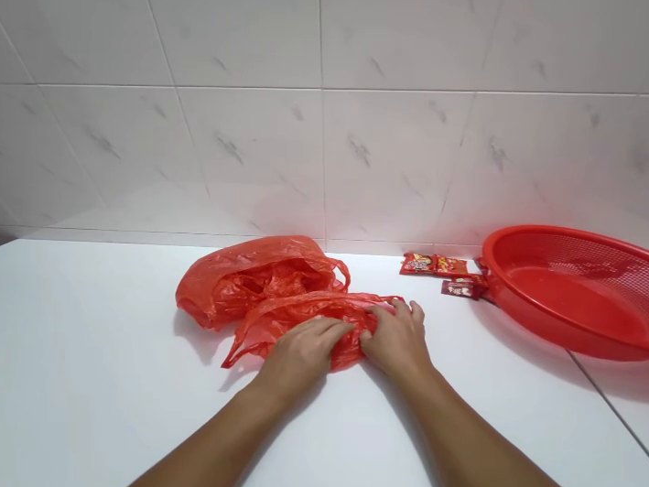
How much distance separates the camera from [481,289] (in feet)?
1.888

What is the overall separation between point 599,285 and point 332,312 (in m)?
0.568

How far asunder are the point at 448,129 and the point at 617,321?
1.748 feet

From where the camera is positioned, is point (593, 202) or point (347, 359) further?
point (593, 202)

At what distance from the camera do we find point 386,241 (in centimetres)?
67.8

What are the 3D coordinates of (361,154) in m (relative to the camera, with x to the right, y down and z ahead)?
(0.071, -0.223, 0.527)

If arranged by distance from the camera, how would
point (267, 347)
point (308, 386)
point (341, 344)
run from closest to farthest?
1. point (308, 386)
2. point (267, 347)
3. point (341, 344)

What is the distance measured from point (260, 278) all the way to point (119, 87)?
0.499 metres

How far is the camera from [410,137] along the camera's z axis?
492 millimetres

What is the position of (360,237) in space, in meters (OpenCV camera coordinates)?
(0.086, -0.020, 0.677)

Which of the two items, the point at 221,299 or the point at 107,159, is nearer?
the point at 221,299

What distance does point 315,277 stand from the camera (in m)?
0.574

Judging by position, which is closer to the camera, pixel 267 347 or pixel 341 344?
pixel 267 347

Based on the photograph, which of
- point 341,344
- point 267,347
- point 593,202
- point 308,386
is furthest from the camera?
point 593,202

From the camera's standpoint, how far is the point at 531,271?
0.610 m

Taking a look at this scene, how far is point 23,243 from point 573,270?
7.413ft

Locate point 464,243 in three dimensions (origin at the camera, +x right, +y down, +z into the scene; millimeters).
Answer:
(333, 2, 666)

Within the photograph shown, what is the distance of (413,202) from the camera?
59.3cm

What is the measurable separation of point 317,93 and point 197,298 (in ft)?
1.522

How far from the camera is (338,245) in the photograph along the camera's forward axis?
70.0cm

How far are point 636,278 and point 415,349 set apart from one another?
0.600 meters

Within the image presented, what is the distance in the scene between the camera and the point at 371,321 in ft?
1.614

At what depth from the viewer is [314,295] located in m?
0.495
